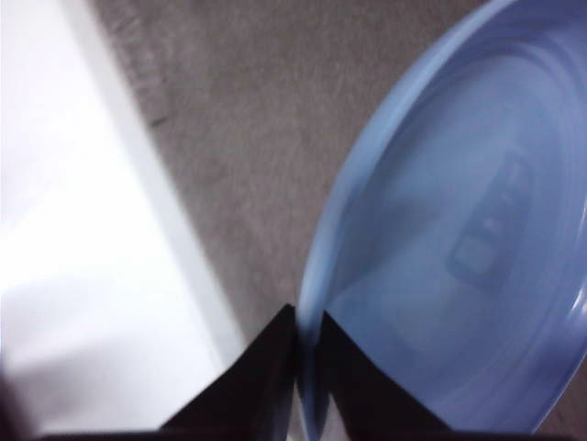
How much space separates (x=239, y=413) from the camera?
2.76 inches

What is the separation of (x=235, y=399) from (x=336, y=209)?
0.134 ft

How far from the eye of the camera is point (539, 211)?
0.537 ft

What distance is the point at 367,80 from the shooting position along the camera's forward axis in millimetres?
241

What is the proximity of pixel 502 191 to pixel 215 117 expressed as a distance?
154mm

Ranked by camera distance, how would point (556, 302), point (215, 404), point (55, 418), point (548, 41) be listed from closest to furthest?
point (215, 404) < point (548, 41) < point (556, 302) < point (55, 418)

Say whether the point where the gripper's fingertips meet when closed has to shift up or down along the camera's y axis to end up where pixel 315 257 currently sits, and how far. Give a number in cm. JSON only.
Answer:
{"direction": "up", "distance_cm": 2.2}

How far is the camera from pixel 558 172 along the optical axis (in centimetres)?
16.2

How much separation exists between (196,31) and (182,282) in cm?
14.1

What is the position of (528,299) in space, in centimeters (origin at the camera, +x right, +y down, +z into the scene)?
(9.5, 3.3, 17.3)

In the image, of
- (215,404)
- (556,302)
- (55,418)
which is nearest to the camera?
(215,404)

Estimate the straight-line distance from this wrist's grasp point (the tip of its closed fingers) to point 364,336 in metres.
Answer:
0.025

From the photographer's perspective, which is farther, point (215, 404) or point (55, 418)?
point (55, 418)

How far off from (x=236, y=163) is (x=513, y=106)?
14.4cm

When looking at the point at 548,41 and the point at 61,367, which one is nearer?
the point at 548,41

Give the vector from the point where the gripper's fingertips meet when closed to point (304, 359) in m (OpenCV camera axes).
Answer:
(0.000, 0.004, -0.024)

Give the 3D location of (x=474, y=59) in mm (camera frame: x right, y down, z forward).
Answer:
(49, -45, 117)

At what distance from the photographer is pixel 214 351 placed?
23.1cm

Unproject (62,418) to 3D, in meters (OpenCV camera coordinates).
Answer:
(-0.128, 0.108, 0.223)

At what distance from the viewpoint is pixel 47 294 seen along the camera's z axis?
224mm

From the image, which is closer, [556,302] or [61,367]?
[556,302]

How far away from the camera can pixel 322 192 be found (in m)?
0.237

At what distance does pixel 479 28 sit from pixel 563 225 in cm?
10.6

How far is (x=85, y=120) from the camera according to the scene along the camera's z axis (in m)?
0.228

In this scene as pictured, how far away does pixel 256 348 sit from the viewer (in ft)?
0.309

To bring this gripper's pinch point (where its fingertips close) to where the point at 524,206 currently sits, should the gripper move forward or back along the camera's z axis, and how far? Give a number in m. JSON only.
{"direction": "forward", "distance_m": 0.036}

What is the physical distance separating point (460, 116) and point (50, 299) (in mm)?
221
